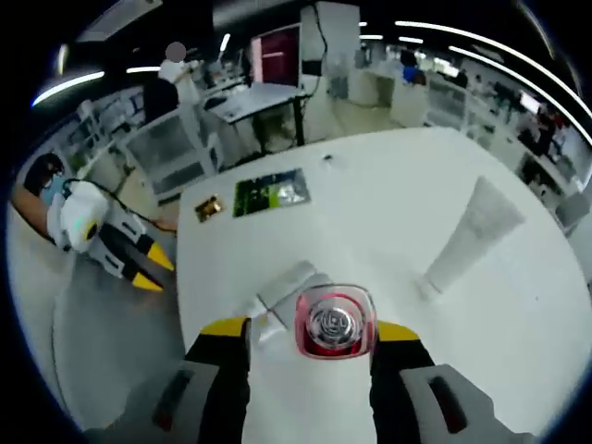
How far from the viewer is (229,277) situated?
0.276m

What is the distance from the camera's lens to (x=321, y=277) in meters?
0.242

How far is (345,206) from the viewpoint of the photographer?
35.6cm

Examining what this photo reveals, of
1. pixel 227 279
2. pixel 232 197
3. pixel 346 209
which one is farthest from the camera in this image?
pixel 232 197

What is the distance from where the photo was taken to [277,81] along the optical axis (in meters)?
0.523

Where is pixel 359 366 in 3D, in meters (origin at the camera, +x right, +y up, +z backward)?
(0.061, -0.164, -0.189)

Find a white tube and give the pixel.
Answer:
(477, 229)

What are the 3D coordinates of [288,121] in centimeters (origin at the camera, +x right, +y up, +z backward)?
(-20.9, 112.1, -178.2)

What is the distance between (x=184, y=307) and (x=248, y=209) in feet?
0.704

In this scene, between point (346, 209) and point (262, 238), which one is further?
point (346, 209)

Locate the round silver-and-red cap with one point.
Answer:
(334,322)

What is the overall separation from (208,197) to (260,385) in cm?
38.8

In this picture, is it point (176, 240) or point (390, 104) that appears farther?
point (390, 104)

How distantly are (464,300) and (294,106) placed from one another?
0.815m

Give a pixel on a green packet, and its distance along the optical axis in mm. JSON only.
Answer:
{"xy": [268, 191], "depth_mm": 389}

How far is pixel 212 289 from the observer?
0.264 meters

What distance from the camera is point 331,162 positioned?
1.489ft

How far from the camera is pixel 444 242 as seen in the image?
291 mm

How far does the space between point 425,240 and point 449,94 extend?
5.542 feet

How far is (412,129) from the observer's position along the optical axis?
605mm
